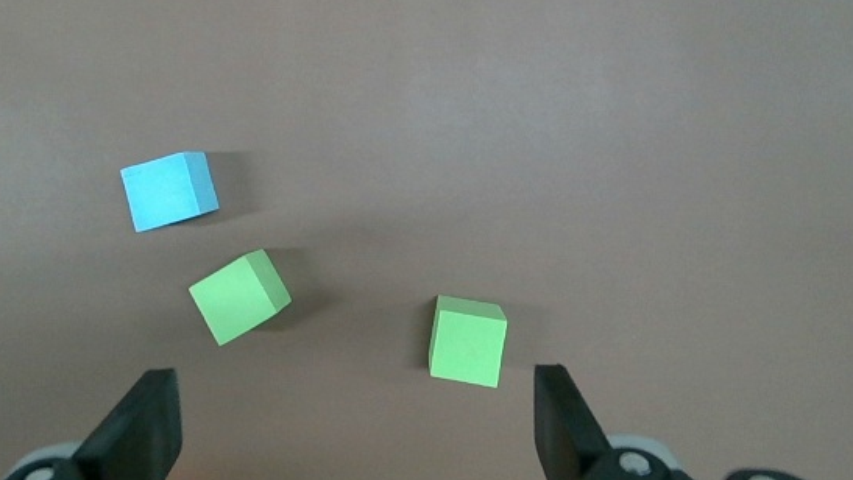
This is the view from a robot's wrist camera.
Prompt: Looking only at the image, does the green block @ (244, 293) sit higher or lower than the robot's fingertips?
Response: The green block @ (244, 293) is higher in the image.

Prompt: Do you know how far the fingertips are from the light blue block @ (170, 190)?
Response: It measures 41.6 cm.

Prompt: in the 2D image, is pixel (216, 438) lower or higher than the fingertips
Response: Pixel (216, 438) is lower in the 2D image.

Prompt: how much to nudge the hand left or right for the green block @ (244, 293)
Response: Something like 12.1 cm to the left.

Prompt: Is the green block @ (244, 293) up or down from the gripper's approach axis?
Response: It's down.

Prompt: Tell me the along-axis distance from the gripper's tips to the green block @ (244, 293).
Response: Approximately 35.5 cm.

